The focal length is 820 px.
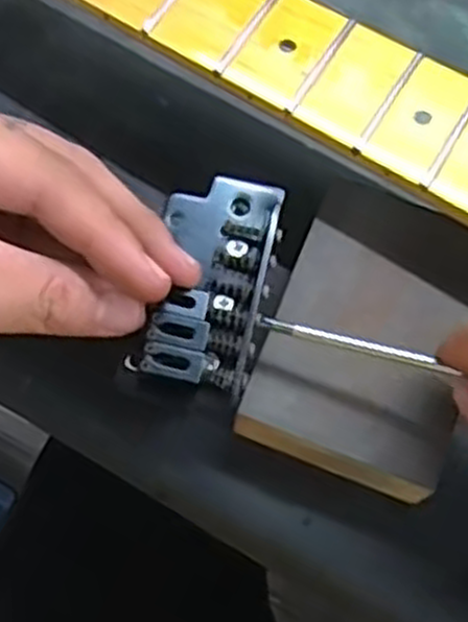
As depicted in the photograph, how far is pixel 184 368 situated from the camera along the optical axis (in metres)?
0.258

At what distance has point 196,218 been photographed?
287 mm

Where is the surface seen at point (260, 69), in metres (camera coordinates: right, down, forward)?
(0.009, -0.085, 0.292)

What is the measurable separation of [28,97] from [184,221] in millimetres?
109

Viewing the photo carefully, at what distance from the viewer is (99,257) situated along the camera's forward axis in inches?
9.75

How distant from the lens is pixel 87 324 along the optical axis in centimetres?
26.0

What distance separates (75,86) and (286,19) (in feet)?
0.329

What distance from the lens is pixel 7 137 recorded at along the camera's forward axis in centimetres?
24.4

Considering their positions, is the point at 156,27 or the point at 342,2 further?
the point at 342,2

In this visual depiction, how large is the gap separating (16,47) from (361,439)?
0.222 metres

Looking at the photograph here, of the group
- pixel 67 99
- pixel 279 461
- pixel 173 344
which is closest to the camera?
pixel 173 344

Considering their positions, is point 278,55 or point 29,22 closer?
point 278,55

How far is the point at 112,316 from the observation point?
26.3cm

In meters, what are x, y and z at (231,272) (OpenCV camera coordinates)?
(-0.001, -0.013, 0.278)

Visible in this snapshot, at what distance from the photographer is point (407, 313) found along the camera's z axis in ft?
0.953

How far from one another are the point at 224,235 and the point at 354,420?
0.077 metres

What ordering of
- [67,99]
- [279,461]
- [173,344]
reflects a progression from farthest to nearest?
[67,99], [279,461], [173,344]

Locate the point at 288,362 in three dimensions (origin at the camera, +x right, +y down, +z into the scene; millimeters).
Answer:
(19, 18, 281)

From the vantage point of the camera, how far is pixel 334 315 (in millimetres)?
289

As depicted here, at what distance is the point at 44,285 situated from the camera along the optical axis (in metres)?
0.250

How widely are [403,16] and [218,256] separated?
16.4 centimetres

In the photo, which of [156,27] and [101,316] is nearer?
[101,316]

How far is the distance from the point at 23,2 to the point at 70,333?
17.9cm
